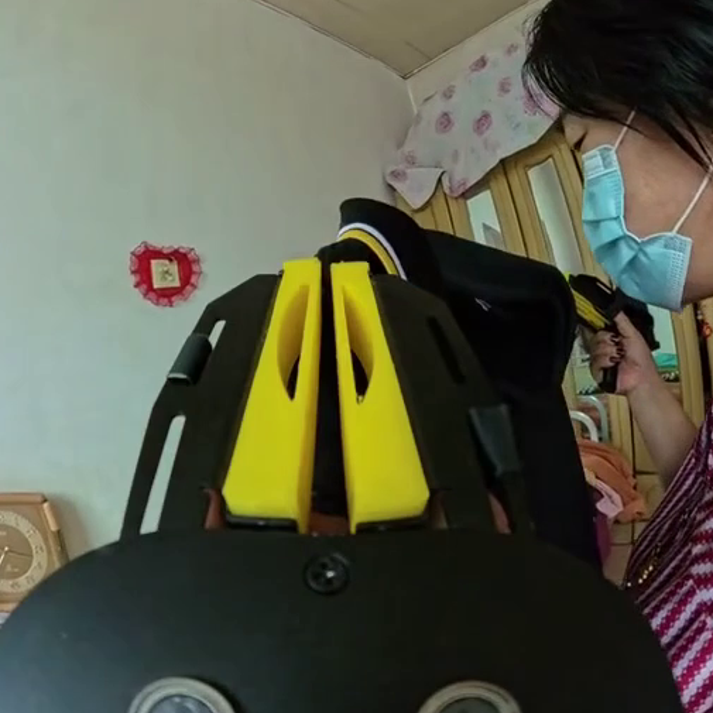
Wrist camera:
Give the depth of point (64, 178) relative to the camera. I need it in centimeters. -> Approximately 124.4 centimeters
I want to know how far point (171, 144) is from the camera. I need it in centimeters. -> Approximately 157.3 centimeters
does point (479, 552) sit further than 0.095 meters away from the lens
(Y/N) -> N
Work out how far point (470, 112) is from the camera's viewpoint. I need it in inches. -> Approximately 81.7 inches
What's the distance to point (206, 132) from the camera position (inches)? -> Approximately 67.0 inches
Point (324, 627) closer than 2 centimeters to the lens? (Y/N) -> N
